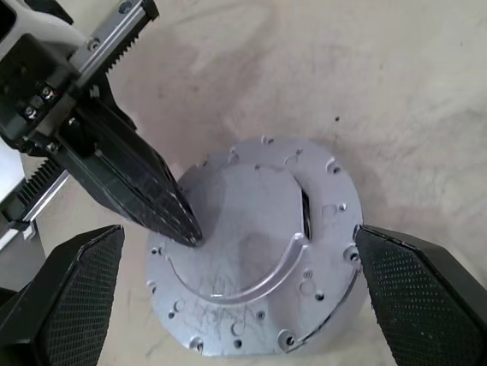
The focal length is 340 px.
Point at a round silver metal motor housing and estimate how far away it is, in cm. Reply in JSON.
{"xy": [273, 283], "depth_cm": 12.2}
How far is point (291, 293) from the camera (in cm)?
11.9
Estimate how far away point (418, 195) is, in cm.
13.3
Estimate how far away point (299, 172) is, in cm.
13.7
